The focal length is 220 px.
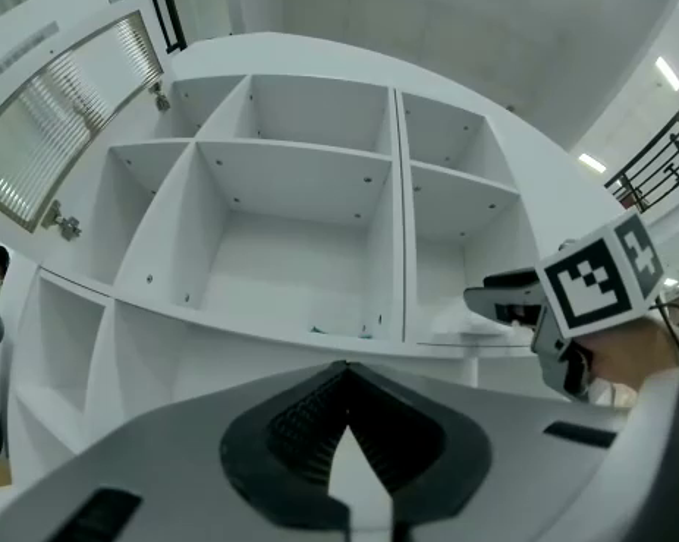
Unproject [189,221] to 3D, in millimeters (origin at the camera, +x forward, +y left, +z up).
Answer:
(408, 314, 98)

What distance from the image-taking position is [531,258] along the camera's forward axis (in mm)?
344

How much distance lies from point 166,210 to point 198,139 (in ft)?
0.529

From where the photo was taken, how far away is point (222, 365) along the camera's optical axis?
1.468ft

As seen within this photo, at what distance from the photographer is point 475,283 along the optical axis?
0.523 meters

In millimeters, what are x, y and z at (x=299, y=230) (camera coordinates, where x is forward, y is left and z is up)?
(580, 106, 107)

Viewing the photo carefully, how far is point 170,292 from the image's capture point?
0.378 meters

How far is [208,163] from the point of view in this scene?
1.364ft

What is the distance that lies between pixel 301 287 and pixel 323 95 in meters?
0.550

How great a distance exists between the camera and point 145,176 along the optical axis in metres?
0.461

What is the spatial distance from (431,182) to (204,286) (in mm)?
569

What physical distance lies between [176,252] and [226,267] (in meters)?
0.153

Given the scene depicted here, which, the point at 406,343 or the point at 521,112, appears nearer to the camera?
the point at 406,343

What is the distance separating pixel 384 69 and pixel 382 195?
126.7 centimetres

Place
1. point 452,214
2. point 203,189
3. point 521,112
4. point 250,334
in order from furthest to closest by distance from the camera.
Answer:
point 521,112 → point 452,214 → point 203,189 → point 250,334

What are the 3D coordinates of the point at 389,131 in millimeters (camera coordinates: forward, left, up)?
(423, -109, 307)

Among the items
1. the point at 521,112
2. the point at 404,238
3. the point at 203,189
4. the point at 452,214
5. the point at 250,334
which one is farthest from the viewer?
the point at 521,112

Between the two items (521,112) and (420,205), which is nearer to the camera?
(420,205)

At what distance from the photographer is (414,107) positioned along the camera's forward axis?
1.674ft

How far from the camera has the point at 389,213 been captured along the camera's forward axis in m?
0.354

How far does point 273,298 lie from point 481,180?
0.523m

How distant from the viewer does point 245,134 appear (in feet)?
1.834

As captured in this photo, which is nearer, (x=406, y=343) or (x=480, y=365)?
(x=406, y=343)
